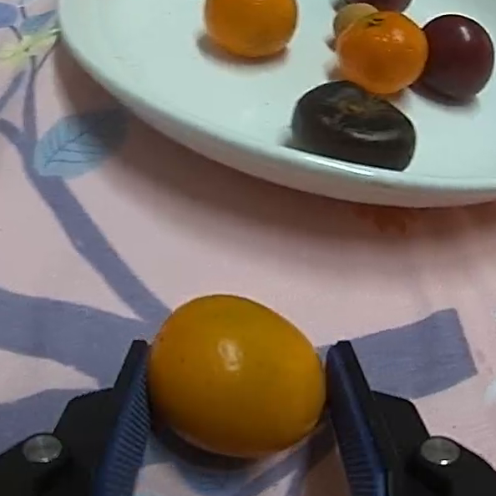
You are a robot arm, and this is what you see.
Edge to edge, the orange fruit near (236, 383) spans 3.9 cm.
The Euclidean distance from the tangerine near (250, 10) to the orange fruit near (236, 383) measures 15.6 cm.
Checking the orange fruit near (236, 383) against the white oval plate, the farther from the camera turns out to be the white oval plate.
